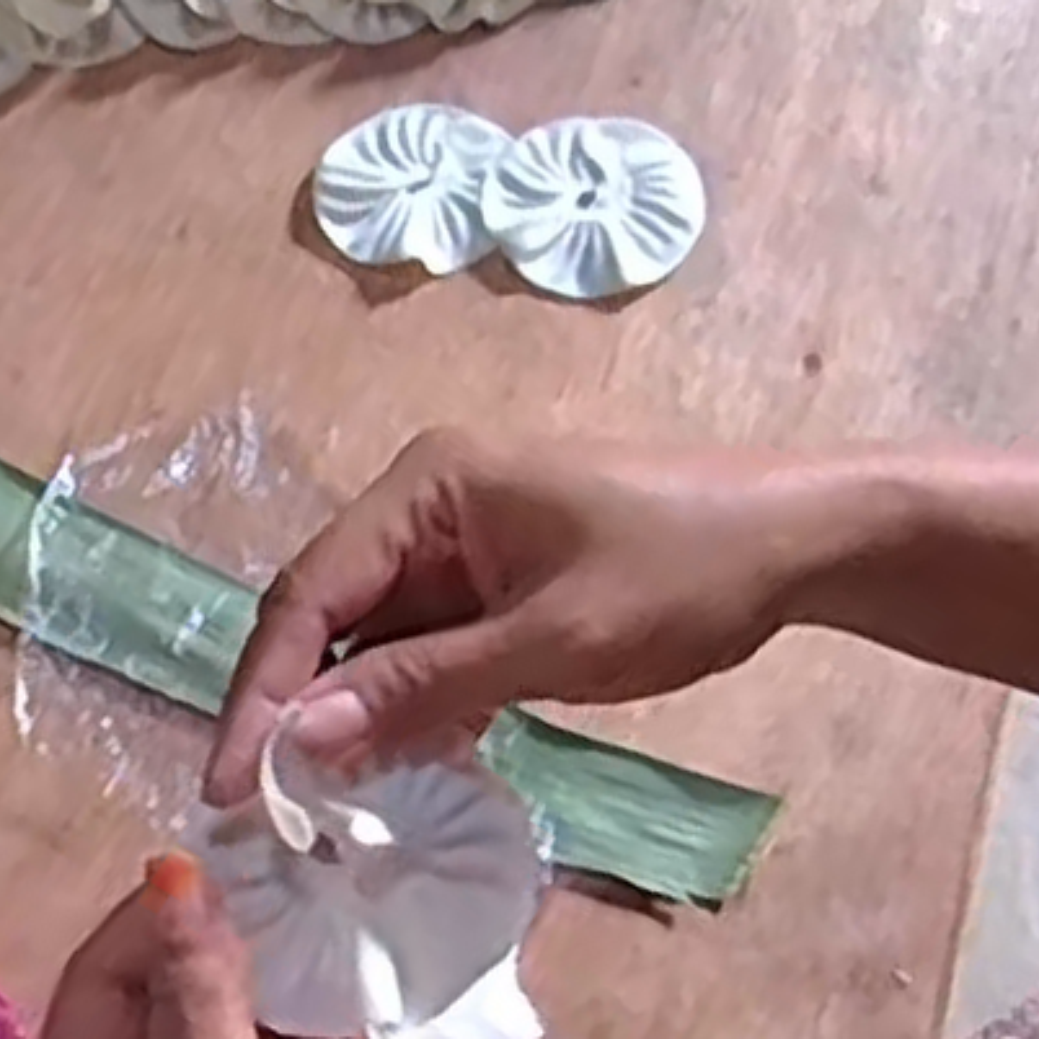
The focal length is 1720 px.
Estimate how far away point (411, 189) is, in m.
0.664
